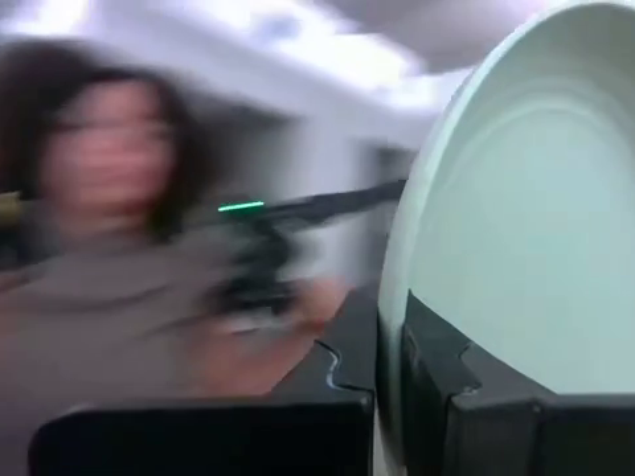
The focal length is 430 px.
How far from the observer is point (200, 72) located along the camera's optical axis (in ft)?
9.55

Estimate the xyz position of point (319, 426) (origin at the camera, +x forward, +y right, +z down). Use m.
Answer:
(0.036, 0.000, 0.015)

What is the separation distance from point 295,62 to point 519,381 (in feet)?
11.00

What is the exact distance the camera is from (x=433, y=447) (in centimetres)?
6.5

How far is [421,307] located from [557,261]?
0.09 meters

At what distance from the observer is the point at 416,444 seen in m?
0.07

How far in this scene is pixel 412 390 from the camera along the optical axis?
2.98 inches

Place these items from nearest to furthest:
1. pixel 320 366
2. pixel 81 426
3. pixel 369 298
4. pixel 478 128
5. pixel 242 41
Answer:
pixel 81 426, pixel 320 366, pixel 369 298, pixel 478 128, pixel 242 41

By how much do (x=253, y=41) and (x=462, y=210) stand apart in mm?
3230

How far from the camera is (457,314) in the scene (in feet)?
0.43

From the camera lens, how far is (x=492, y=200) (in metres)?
0.14

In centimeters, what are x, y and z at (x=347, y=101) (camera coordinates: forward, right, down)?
(331.3, 23.3, -105.3)

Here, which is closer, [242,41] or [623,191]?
[623,191]

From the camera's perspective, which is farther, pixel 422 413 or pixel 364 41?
pixel 364 41

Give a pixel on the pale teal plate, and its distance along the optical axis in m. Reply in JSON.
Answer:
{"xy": [594, 212], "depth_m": 0.157}

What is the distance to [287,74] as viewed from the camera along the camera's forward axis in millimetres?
3137

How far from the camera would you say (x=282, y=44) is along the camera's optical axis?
122.00 inches

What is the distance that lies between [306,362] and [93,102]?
644mm
